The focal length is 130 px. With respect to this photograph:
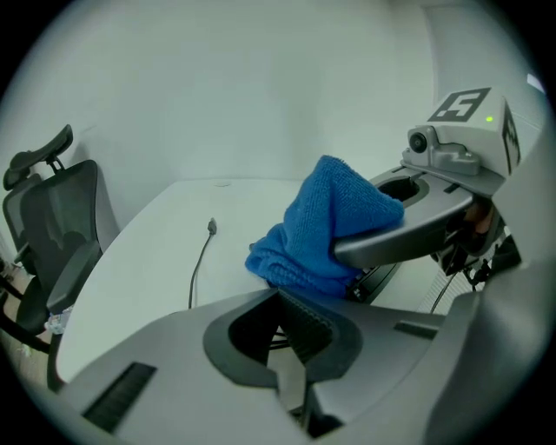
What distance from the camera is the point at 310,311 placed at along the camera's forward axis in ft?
0.219

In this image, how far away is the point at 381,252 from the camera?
6.5cm

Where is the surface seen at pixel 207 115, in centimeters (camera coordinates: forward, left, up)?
(35.7, 25.6, 38.4)

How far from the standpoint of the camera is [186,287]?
119 mm

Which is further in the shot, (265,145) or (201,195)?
(265,145)

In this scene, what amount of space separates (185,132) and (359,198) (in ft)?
1.895

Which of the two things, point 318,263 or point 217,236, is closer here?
point 318,263

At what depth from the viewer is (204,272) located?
14.1 cm

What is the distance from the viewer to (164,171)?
0.400 metres

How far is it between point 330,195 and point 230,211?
0.244m

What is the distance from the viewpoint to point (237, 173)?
1.663 ft

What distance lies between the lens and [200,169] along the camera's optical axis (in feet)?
1.472

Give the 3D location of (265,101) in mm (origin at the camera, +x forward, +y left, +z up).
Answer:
(391, 51, 459)

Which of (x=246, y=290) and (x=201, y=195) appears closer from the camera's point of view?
(x=246, y=290)

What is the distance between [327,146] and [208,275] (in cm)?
67.5

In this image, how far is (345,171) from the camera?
0.061 metres

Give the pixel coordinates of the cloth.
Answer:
(321, 230)

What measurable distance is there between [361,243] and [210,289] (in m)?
0.148
